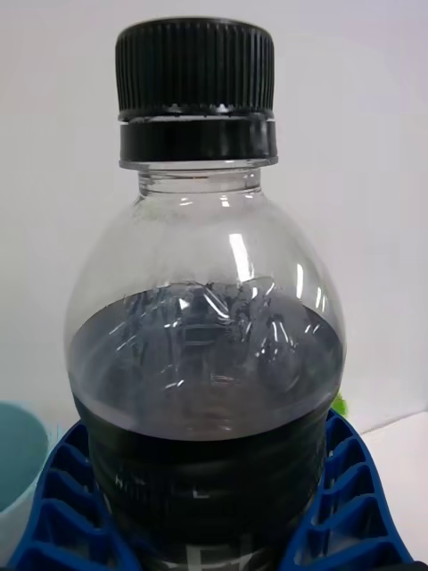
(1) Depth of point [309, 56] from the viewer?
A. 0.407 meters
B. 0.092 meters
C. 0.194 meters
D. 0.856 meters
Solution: A.
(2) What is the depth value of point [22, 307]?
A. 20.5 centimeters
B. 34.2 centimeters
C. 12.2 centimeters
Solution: B.
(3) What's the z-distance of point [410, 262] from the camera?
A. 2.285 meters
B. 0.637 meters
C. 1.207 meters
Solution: B.
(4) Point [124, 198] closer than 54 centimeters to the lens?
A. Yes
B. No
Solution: A.
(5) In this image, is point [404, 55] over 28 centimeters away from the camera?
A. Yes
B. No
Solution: A.
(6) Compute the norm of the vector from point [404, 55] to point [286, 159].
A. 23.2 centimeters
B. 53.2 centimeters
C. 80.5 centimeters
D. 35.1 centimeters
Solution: A.
